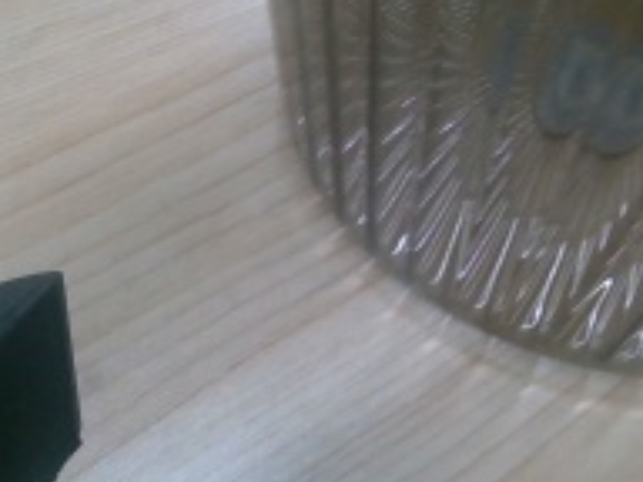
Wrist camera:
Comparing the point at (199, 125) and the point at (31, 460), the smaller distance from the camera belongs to the point at (31, 460).
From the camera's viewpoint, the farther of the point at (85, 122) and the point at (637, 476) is the point at (85, 122).
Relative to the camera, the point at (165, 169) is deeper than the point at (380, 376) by 2.8cm.
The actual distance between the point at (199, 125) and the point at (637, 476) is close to 13.1cm.
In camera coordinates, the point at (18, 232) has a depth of 17.1cm.
